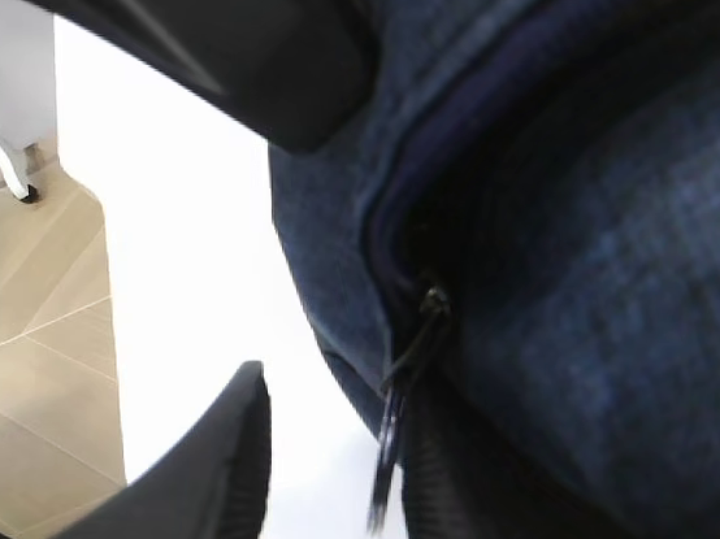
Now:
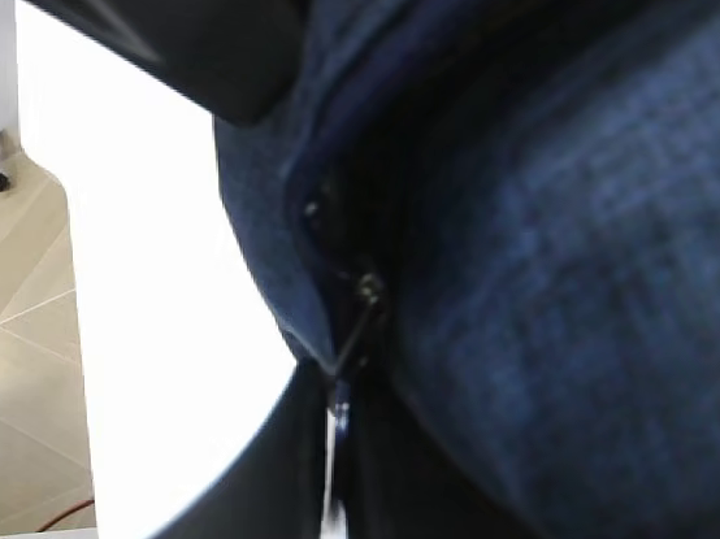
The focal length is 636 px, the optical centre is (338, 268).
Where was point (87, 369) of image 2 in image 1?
[126, 380]
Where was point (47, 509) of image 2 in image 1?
[71, 518]
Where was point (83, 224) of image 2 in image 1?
[122, 235]
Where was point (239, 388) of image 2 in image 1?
[278, 402]
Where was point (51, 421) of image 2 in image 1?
[76, 430]
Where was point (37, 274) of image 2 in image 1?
[65, 285]
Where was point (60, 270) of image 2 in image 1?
[87, 281]
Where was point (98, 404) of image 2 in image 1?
[137, 415]
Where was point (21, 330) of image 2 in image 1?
[49, 340]
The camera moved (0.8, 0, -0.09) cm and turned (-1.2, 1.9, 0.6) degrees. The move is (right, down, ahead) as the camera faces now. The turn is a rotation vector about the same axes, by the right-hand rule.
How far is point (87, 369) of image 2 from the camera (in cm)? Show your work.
Same point in image 1: (126, 380)
Lens distortion: small
With the camera's turn undone = (126, 380) rotated by (1.2, -1.9, -0.6) degrees = (104, 370)
Disparity in x = 104 − 87 = 17 px
Pixels from centre = 104 − 338 = -234 px
Depth = (focal length × move right − pixels from centre × move ahead) / disparity = (636 × 0.8 − (-234) × (-0.09)) / 17 = (508.8 − 21.06) / 17 = 487.74 / 17 = 28.7 cm
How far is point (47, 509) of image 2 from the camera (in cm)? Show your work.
Same point in image 1: (71, 518)
Lens distortion: small
With the camera's turn undone = (71, 518) rotated by (1.2, -1.9, -0.6) degrees = (51, 509)
Disparity in x = 51 − 47 = 4 px, too small to triangulate
Estimated depth ≈ 123.7 cm
